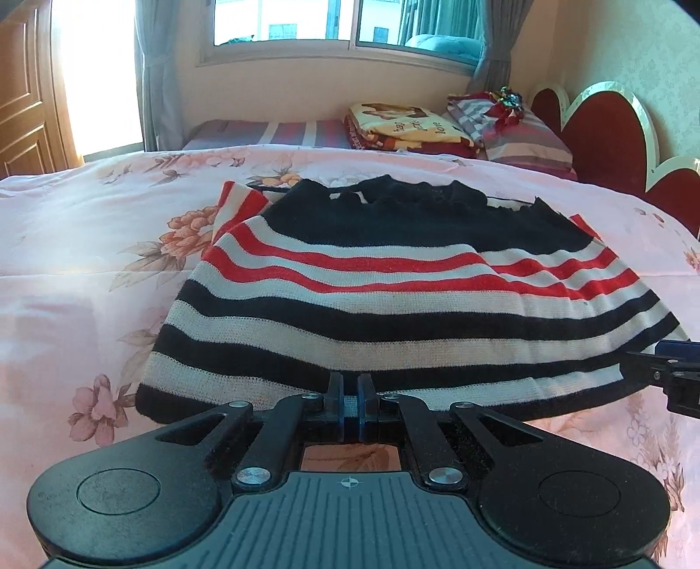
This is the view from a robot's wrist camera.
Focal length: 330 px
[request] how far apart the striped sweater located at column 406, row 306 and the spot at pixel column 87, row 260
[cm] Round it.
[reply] Around 31 centimetres.
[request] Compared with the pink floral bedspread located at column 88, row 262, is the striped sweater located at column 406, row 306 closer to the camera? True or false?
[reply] True.
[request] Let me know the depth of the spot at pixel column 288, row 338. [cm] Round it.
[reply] Around 18 centimetres.
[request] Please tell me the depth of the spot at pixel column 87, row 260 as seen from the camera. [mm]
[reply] Around 251 millimetres.
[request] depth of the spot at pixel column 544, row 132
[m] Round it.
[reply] Around 1.11 metres.
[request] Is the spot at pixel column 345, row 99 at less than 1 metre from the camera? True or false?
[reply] False.
